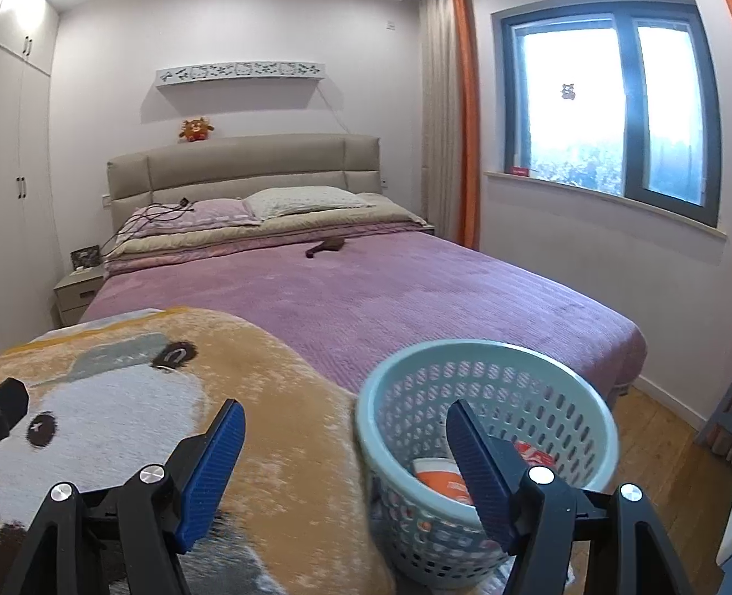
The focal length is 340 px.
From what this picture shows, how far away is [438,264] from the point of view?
1359mm

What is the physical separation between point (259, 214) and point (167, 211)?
49.5 centimetres

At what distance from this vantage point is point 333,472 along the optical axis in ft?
0.705

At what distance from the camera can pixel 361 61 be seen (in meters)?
2.219

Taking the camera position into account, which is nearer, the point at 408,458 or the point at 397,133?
the point at 408,458

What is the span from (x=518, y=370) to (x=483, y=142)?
2.207m

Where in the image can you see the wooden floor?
(655,433)

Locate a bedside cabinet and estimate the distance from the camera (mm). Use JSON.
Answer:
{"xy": [78, 295], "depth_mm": 1543}

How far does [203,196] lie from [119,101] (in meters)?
1.009

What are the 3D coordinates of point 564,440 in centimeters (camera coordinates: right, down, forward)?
(24.0, 16.4, 33.2)

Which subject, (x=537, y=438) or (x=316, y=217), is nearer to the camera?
(x=537, y=438)

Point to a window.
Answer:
(610, 106)

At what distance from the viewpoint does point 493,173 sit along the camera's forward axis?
2104 millimetres

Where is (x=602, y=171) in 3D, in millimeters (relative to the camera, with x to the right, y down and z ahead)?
(1337, -737, 1497)

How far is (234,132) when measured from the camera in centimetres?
202.9

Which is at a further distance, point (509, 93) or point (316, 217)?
point (509, 93)

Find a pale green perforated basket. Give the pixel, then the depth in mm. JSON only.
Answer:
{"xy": [488, 367], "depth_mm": 417}

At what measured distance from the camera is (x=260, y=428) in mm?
247

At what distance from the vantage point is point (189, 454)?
80 mm

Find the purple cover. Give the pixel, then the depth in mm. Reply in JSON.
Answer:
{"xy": [405, 295], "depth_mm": 1033}

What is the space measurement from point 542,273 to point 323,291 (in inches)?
59.04

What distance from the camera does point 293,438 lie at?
0.787ft
